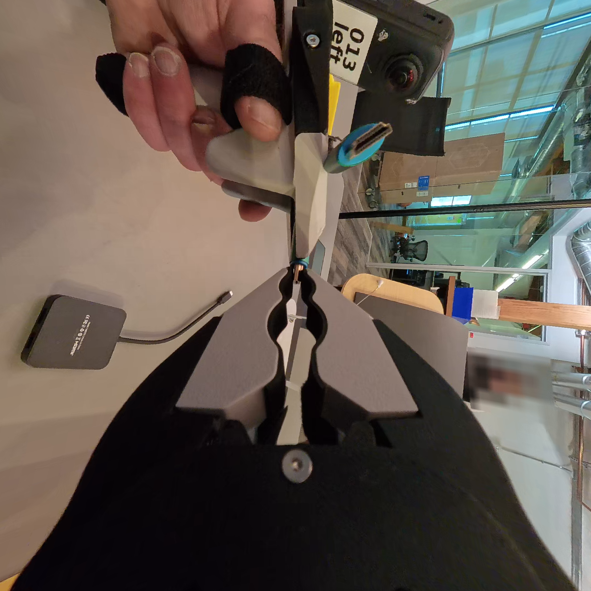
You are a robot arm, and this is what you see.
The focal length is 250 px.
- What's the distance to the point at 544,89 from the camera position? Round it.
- Approximately 4.3 metres.
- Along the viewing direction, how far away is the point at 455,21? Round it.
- The depth is 3.6 metres.
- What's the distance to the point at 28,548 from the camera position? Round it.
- Looks like 0.2 metres.
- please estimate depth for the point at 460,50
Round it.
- Approximately 4.0 metres.
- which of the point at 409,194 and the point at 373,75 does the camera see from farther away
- The farther one is the point at 409,194.
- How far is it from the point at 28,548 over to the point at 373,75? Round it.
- Roughly 0.5 metres.
